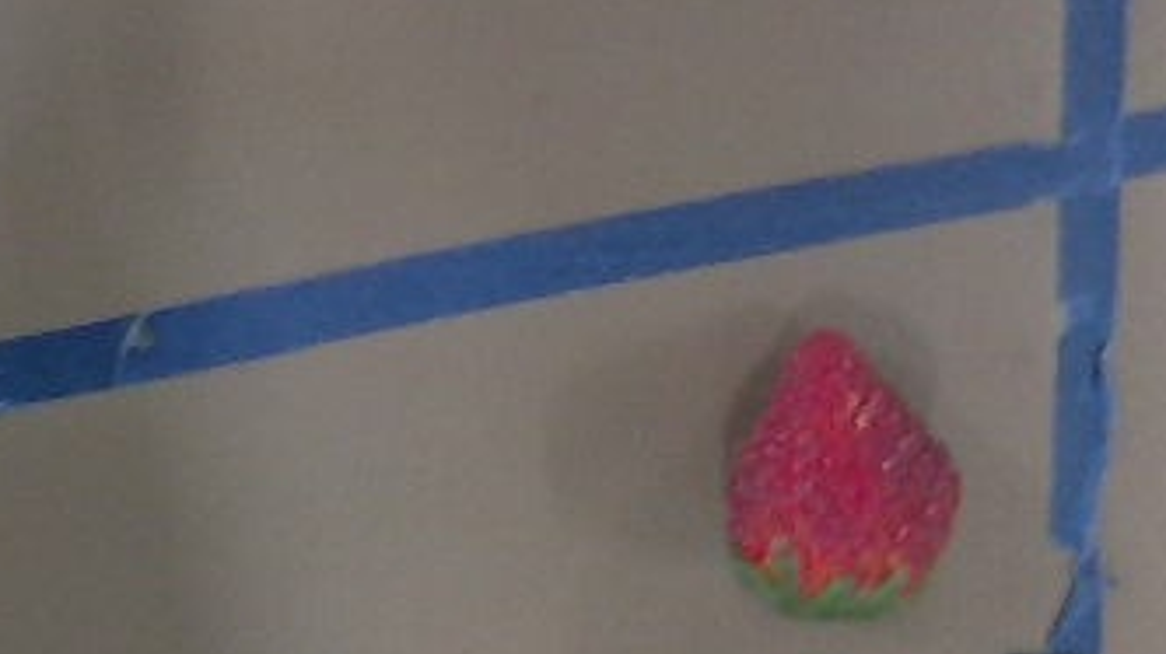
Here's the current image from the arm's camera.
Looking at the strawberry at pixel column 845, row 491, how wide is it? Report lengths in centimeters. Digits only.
3

